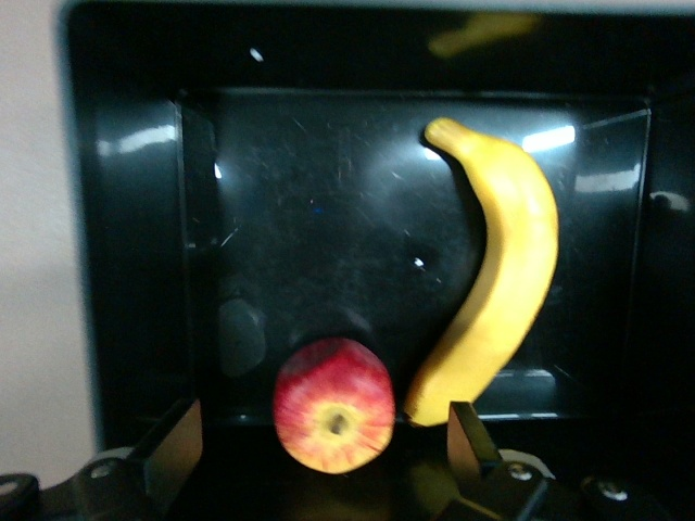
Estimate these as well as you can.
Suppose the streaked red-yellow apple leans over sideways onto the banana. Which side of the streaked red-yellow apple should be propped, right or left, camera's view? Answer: Right.
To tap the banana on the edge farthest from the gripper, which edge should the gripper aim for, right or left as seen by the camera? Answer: Right.
